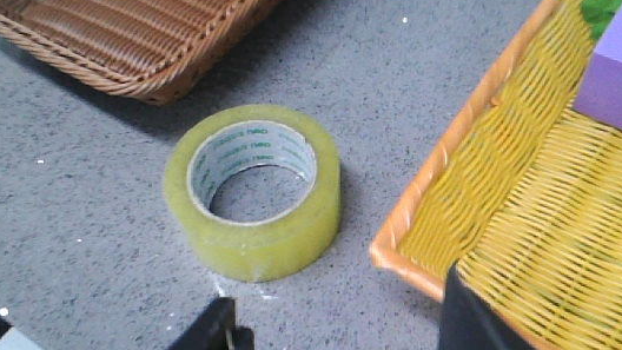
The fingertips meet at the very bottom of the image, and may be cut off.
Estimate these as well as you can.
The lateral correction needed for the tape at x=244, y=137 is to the left.
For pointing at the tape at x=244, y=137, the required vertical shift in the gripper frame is down.
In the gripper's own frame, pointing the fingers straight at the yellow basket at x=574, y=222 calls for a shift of 6.0 inches right and 3.5 inches down.
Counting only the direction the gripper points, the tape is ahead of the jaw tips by 11.0 inches.
